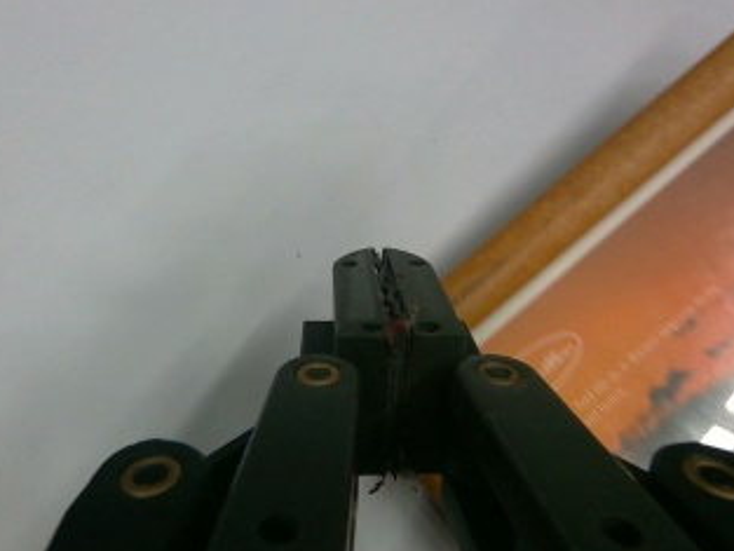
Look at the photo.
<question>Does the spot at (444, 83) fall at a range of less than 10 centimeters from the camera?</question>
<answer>no</answer>
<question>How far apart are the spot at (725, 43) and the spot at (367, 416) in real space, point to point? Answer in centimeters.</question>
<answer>roughly 14.3 centimeters</answer>
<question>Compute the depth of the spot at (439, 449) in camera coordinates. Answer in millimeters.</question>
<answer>roughly 83 millimeters</answer>
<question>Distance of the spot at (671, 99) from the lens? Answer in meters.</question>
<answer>roughly 0.136 meters</answer>
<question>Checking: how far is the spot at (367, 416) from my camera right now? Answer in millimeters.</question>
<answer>roughly 82 millimeters</answer>
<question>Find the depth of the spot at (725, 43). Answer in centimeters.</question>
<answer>roughly 14.4 centimeters</answer>
